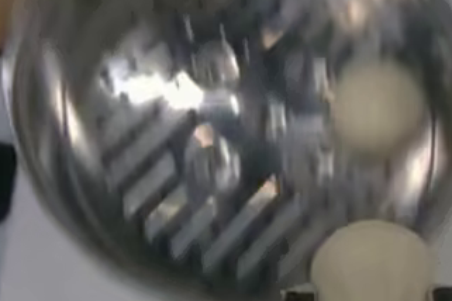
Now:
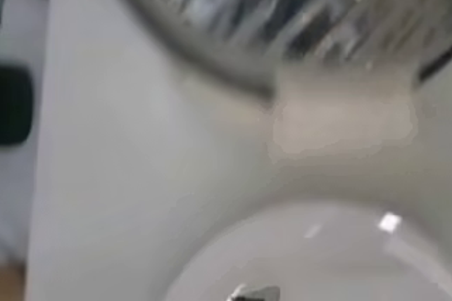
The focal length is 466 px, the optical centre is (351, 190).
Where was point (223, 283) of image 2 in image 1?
out of view
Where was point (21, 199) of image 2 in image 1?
out of view
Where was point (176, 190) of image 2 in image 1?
out of view
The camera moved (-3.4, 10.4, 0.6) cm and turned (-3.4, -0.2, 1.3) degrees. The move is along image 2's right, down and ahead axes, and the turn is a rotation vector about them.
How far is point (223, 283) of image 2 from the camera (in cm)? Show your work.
In image 1: out of view, so can't triangulate
Depth ≈ 42.4 cm
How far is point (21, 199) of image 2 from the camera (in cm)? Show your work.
In image 1: out of view, so can't triangulate
Depth ≈ 87.3 cm
